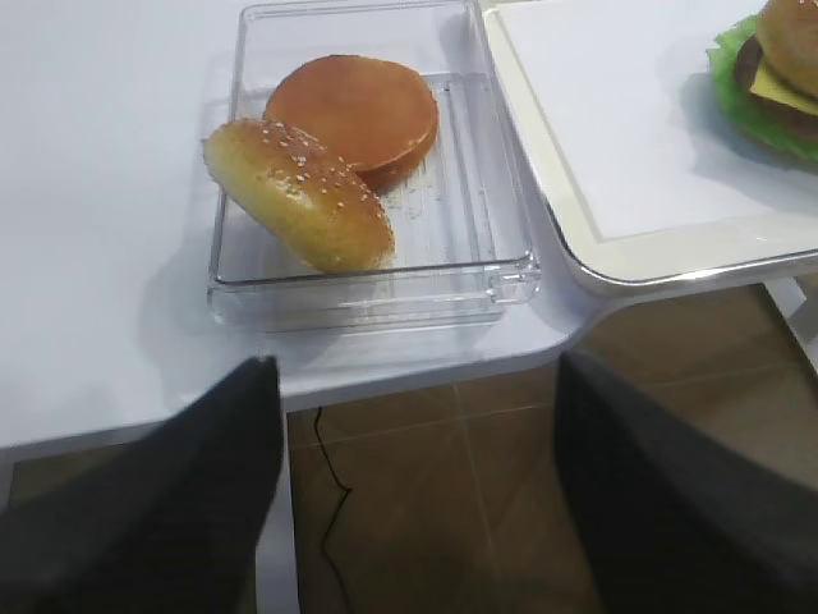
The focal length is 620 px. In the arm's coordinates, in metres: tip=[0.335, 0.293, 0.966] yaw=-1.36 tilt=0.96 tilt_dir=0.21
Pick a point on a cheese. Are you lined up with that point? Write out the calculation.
Cheese: at (768, 86)
Where the gripper would land if lowered straight down: (409, 557)
Gap right in the image ~ 0.178 m
Gap up in the image ~ 0.206 m
Image right, in the arm's axes = (cos(yaw), sin(yaw)) = (cos(-1.36), sin(-1.36)) = (0.209, -0.978)
Image up, in the arm's axes = (-sin(yaw), cos(yaw)) = (0.978, 0.209)
Move = gap right * image right + gap up * image up = 0.178 * (0.209, -0.978) + 0.206 * (0.978, 0.209) = (0.239, -0.131) m
New position = tip + move = (0.335, 0.293) + (0.239, -0.131) = (0.574, 0.162) m
Distance to move = sqrt(0.239**2 + (-0.131)**2) = 0.273 m
Lined up (within 0.02 m)? 0.273 >= 0.02, so no
